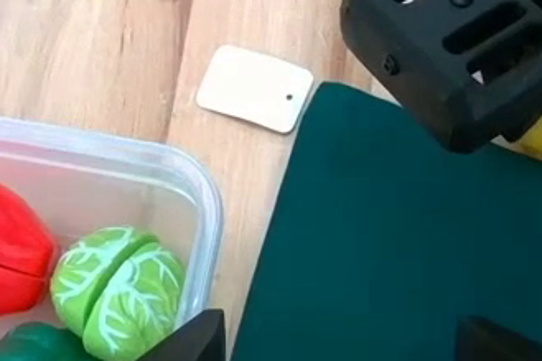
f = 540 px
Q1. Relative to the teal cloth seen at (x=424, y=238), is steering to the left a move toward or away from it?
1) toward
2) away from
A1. 2

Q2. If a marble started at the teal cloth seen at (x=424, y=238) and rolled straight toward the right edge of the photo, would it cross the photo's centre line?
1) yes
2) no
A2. 2

